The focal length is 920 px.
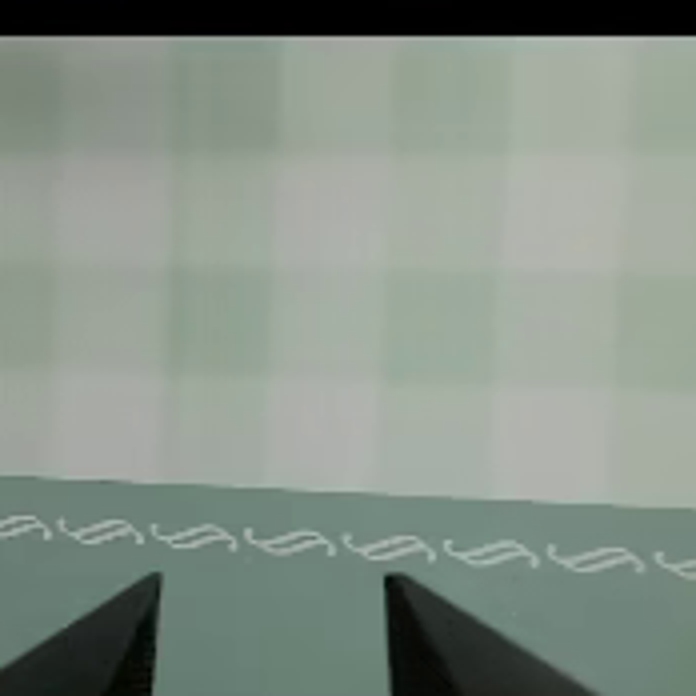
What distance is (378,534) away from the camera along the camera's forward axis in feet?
1.061

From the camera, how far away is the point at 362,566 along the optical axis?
1.059 feet

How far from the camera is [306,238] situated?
32.9 cm

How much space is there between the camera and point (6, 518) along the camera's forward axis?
0.330 metres

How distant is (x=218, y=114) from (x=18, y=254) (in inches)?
3.52

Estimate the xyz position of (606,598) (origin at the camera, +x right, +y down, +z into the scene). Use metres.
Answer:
(0.088, 0.086, 0.319)

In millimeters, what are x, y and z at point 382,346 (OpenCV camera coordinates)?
(12, -1, 326)

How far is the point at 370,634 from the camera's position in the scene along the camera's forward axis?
32.2 cm

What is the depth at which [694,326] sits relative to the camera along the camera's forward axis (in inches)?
12.63

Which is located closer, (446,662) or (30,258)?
(446,662)

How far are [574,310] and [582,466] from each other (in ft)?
0.176

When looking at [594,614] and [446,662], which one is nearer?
[446,662]

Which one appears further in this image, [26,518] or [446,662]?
[26,518]

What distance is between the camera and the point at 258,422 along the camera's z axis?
0.327 m

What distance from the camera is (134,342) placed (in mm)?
331

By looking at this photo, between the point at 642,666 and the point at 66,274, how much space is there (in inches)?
9.68

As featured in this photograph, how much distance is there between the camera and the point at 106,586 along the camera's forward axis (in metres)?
0.327

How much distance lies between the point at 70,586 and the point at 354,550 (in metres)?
0.107

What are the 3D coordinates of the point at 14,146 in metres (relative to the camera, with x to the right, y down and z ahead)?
(-0.123, -0.075, 0.335)

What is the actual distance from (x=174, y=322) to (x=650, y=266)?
0.541ft

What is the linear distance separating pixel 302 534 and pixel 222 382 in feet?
0.203
